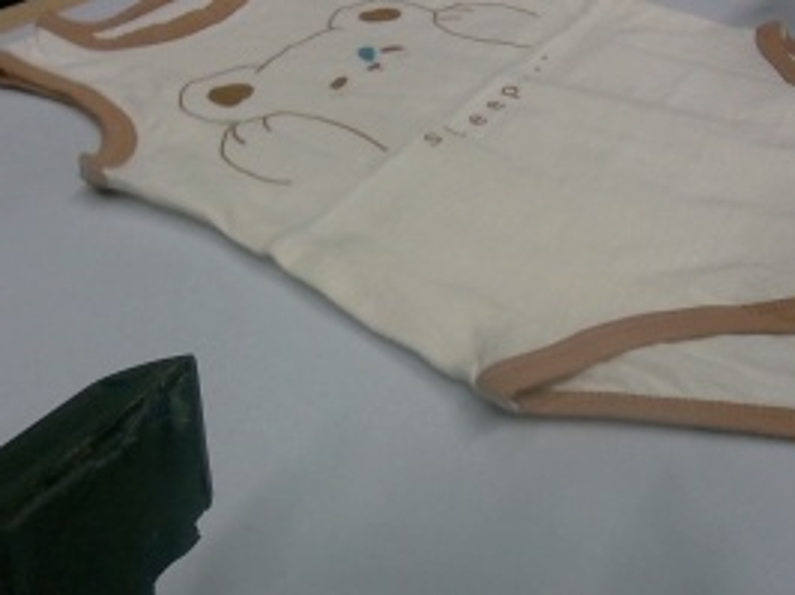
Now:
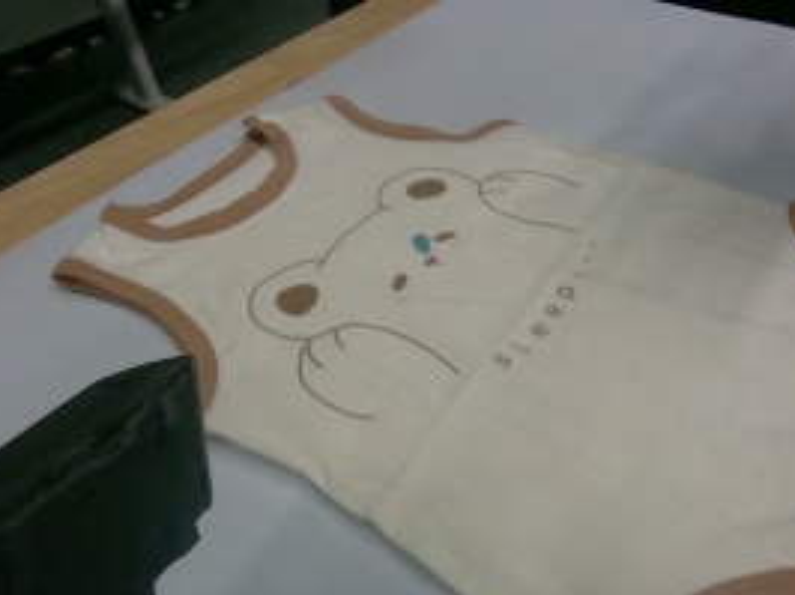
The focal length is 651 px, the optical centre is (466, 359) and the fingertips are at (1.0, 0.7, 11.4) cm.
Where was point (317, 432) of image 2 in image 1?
[229, 191]
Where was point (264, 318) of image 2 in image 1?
[193, 107]
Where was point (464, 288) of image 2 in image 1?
[404, 87]
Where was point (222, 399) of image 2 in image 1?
[136, 164]
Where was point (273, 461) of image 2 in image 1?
[178, 212]
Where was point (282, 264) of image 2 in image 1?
[220, 68]
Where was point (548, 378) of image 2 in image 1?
[479, 155]
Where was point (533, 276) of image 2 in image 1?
[478, 79]
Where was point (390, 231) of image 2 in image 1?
[336, 45]
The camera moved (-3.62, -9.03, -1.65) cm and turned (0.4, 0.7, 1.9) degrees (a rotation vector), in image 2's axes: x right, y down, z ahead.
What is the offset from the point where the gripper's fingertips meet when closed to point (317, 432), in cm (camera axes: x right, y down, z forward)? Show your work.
Same point in image 1: (229, 191)
Lens distortion: small
Without the rotation = (229, 191) rotated by (-0.4, -0.7, -1.9) degrees = (215, 203)
Shift in y = 203 - 432 = -229 px
Pixels from centre = 203 - 359 = -156 px
Depth = (focal length * move down - pixels from centre * move ahead) / shift = (651 * (-9.03) - (-156) * (-1.65)) / (-229) = (-5878.53 - 257.4) / (-229) = -6135.93 / (-229) = 26.8 cm
Right of the camera = (x - centre x) * depth / focal length = (317 - 466) * 26.8 / 651 = -6.1 cm
Down from the camera = (y - centre y) * depth / focal length = (432 - 359) * 26.8 / 651 = 3.0 cm
From the fingertips = (right, down, depth) - fingertips = (-6.1, 3.0, 26.8) - (1.0, 0.7, 11.4) = (-7.1, 2.3, 15.4) cm
Between the fingers? no
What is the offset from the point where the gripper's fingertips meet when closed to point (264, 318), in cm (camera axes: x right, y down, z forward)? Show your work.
Same point in image 1: (193, 107)
Lens distortion: small
Without the rotation = (193, 107) rotated by (-0.4, -0.7, -1.9) degrees = (176, 120)
Shift in y = 120 - 318 = -198 px
Pixels from centre = 120 - 359 = -239 px
Depth = (focal length * move down - pixels from centre * move ahead) / shift = (651 * (-9.03) - (-239) * (-1.65)) / (-198) = (-5878.53 - 394.35) / (-198) = -6272.88 / (-198) = 31.7 cm
Right of the camera = (x - centre x) * depth / focal length = (264 - 466) * 31.7 / 651 = -9.8 cm
Down from the camera = (y - centre y) * depth / focal length = (318 - 359) * 31.7 / 651 = -2.0 cm
From the fingertips = (right, down, depth) - fingertips = (-9.8, -2.0, 31.7) - (1.0, 0.7, 11.4) = (-10.8, -2.7, 20.3) cm
Between the fingers? no
